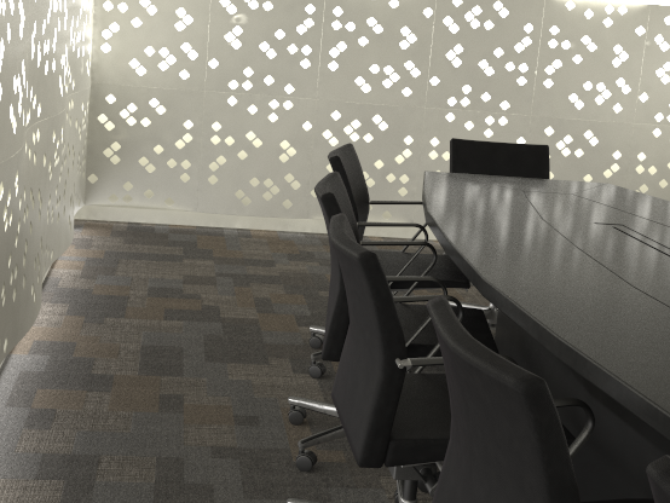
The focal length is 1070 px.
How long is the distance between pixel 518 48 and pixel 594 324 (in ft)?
13.4

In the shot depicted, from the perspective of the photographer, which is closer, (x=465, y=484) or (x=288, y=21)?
(x=465, y=484)

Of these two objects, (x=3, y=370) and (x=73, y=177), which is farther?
(x=73, y=177)

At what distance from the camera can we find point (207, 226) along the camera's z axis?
593cm

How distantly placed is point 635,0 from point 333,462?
13.1ft

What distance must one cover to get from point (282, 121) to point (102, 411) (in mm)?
2838

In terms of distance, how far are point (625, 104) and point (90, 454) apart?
4.06m

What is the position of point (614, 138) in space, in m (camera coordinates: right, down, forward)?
(1.56, -0.63, 5.98)

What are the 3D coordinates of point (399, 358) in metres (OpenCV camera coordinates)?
(0.13, 0.21, 2.14)

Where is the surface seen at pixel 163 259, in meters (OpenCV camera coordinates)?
(-0.81, 0.04, 5.09)

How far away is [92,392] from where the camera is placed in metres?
3.31

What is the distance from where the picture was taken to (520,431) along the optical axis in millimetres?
1476

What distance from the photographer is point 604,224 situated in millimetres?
3246

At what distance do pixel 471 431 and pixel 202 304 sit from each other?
284cm

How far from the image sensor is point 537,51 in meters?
5.82

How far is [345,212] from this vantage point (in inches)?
120

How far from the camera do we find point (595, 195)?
382 cm

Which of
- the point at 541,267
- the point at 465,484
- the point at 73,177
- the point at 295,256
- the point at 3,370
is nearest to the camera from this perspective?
the point at 465,484

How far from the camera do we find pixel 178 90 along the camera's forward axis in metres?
5.58

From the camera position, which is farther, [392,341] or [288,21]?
[288,21]

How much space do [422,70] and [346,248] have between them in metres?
3.74

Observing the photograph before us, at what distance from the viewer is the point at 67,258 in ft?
16.2

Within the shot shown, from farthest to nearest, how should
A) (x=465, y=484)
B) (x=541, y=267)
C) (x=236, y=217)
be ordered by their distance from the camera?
(x=236, y=217), (x=541, y=267), (x=465, y=484)
